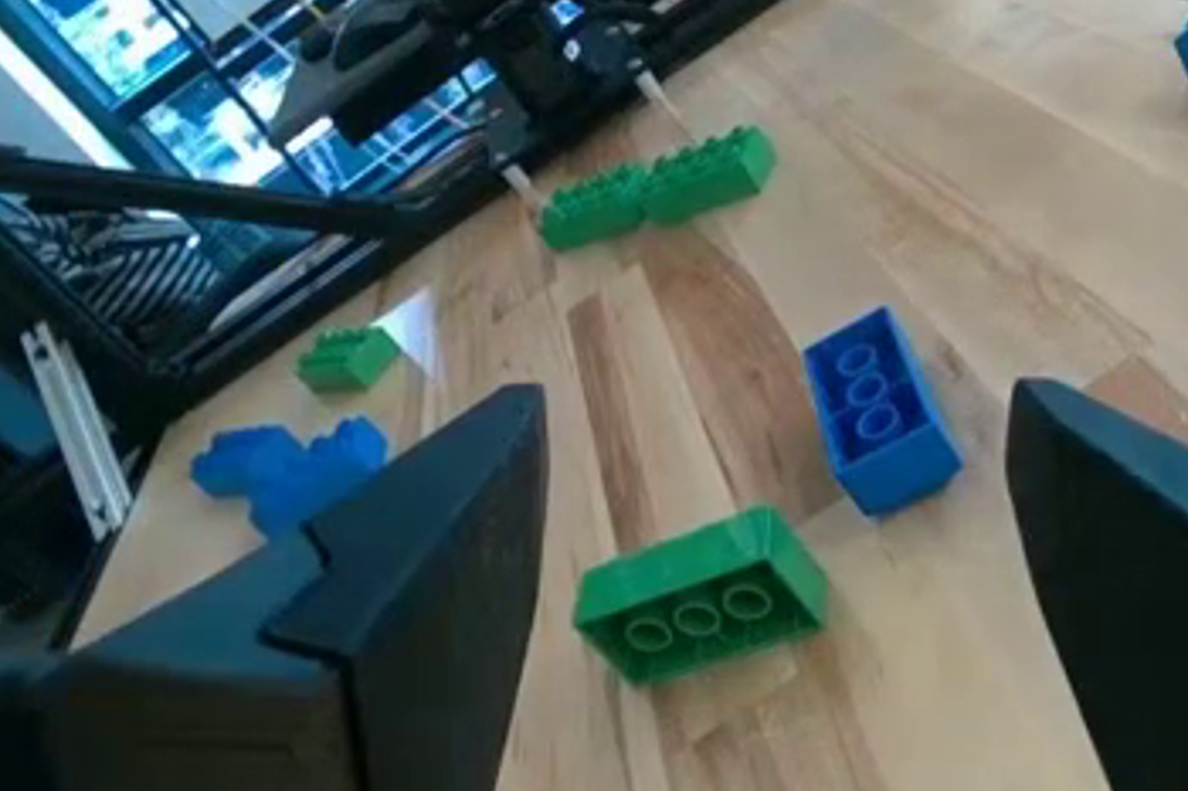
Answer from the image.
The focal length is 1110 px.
Okay, and how long is the green block near (x=707, y=595), in cm? I'd put the green block near (x=707, y=595) at 6.6 cm.
How wide does the hand have to open to take the green block near (x=707, y=595), in cm? About 3.7 cm.
